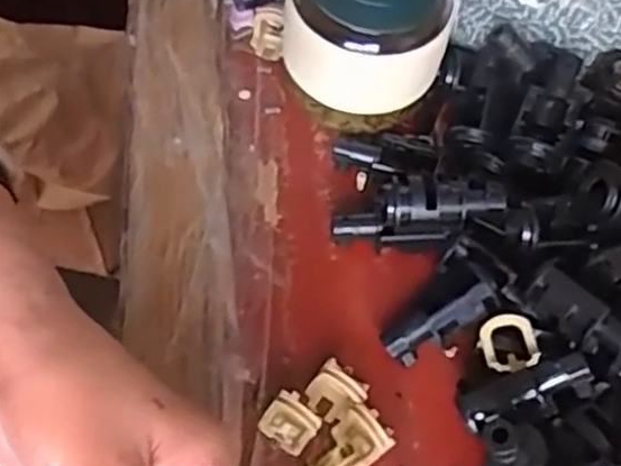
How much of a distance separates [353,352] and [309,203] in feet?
0.250

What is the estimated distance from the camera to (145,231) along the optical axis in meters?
0.342

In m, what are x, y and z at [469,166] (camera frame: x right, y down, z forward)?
(0.076, -0.031, 0.363)

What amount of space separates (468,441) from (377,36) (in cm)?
17.6

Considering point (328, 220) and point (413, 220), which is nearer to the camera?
point (413, 220)

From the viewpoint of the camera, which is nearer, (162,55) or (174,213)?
(174,213)

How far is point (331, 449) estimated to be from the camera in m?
0.318

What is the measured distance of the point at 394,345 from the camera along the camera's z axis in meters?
0.327

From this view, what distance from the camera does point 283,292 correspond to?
13.81 inches

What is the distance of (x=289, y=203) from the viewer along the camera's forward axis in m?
0.370

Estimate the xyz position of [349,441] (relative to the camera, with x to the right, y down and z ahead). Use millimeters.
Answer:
(16, 86, 318)

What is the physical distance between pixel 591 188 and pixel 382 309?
104mm

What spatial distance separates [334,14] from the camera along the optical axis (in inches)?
12.84

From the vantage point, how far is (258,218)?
0.366 m

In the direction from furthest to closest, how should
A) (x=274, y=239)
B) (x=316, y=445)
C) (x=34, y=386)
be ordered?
(x=274, y=239) → (x=316, y=445) → (x=34, y=386)

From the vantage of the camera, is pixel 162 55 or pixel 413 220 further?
pixel 162 55

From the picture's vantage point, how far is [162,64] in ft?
1.251

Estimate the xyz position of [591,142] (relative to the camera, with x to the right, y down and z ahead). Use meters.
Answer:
(0.128, -0.041, 0.348)

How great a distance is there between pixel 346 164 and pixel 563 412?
0.149 meters

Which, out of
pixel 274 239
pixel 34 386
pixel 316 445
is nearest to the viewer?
pixel 34 386

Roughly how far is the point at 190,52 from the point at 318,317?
151 mm

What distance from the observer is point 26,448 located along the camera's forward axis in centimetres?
23.3

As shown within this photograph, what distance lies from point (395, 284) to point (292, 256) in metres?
0.049
